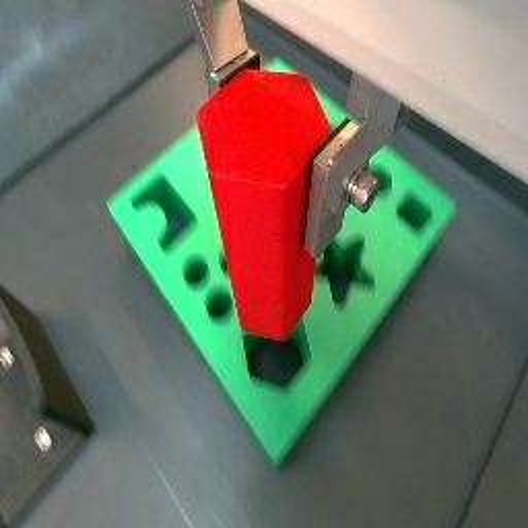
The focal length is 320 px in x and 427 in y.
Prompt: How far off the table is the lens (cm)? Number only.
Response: 28.1

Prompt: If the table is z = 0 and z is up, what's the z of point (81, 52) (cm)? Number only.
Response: 4.5

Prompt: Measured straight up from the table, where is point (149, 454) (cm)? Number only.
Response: 0.0

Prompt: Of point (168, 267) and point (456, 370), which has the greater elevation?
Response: point (168, 267)

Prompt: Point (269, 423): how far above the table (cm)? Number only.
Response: 4.8

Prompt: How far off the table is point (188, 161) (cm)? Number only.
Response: 4.9

